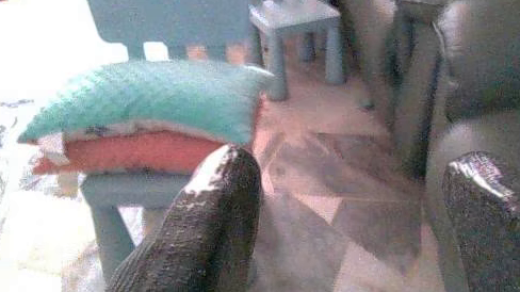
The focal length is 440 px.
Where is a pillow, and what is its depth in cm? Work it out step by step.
Position in the image: (201, 98)
Edge pixels: (49, 101), (258, 102)
Apparent span = √((258 − 49)² + (102 − 101)²) = 209 px
True span ≈ 39.7 cm
Distance = focal length × true span ÷ apparent span = 440 × 39.7 ÷ 209 = 83.6 cm
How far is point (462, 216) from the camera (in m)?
0.093
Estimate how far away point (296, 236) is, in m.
1.131
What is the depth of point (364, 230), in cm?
114.4
